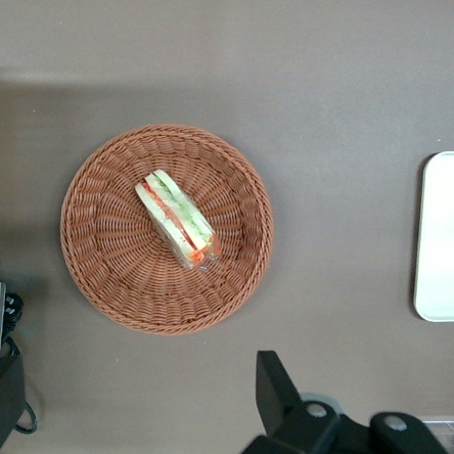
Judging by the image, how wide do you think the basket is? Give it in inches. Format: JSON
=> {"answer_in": 11.5}
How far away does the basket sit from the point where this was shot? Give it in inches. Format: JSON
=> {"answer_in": 23.3}
